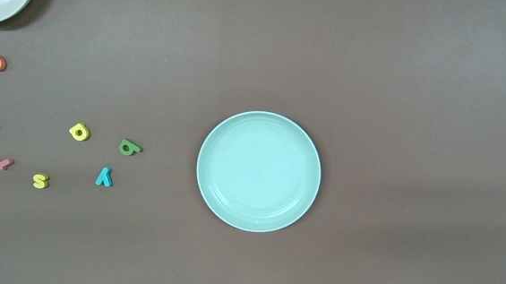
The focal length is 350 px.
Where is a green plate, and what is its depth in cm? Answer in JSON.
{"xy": [258, 171], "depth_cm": 57.5}
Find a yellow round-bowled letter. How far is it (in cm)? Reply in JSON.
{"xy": [79, 132], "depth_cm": 56.6}
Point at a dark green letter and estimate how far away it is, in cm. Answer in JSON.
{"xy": [130, 146], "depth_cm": 56.7}
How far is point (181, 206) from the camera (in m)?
0.593
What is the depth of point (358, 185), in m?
0.581
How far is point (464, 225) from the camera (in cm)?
59.2
